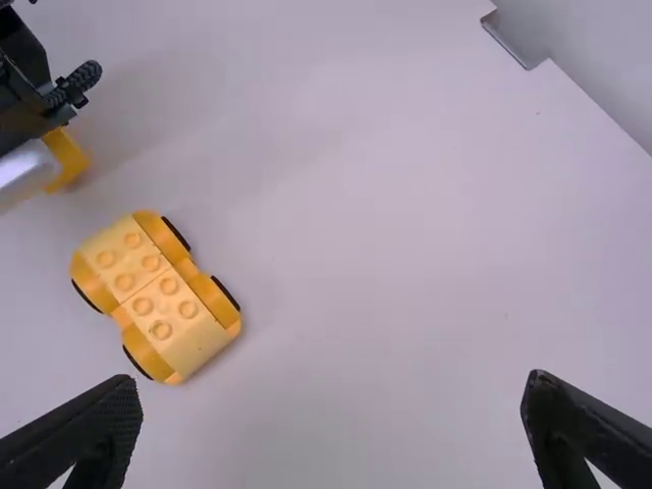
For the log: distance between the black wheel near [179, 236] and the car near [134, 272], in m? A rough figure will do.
0.04 m
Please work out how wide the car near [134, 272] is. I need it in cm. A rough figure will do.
5 cm
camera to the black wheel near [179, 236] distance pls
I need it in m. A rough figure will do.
0.24 m
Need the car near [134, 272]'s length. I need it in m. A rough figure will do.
0.09 m
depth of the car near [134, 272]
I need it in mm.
205 mm
